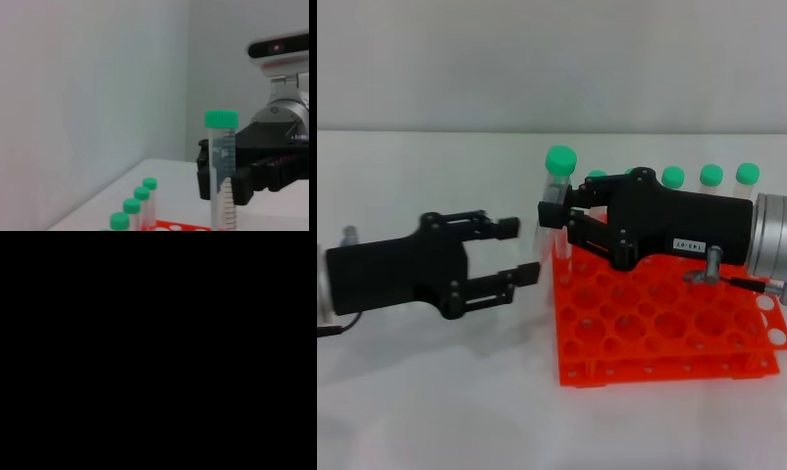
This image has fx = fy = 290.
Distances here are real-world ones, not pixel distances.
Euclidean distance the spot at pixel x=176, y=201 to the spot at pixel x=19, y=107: 14 inches.
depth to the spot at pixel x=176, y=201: 23 inches.
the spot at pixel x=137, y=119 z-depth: 31 inches.
